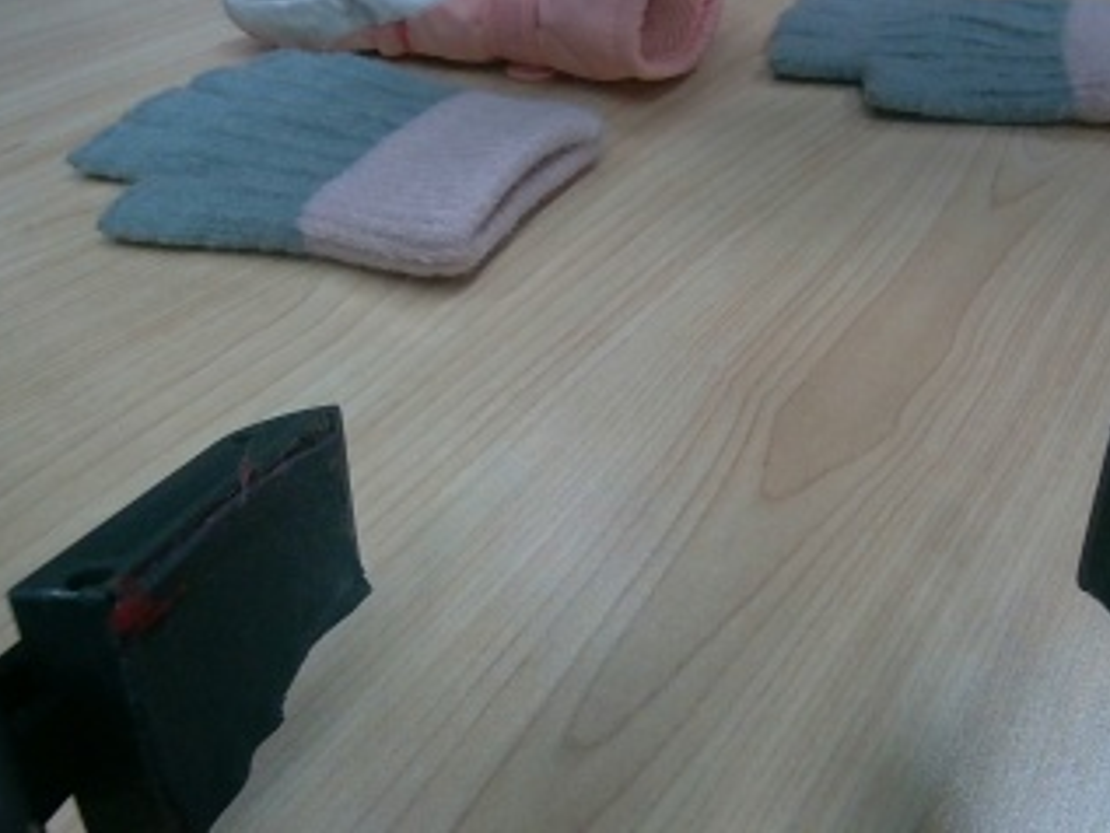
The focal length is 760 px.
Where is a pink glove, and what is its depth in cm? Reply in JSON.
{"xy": [590, 36], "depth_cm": 24.8}
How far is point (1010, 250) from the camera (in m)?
0.203
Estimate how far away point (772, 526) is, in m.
0.144
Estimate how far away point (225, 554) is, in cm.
6.8
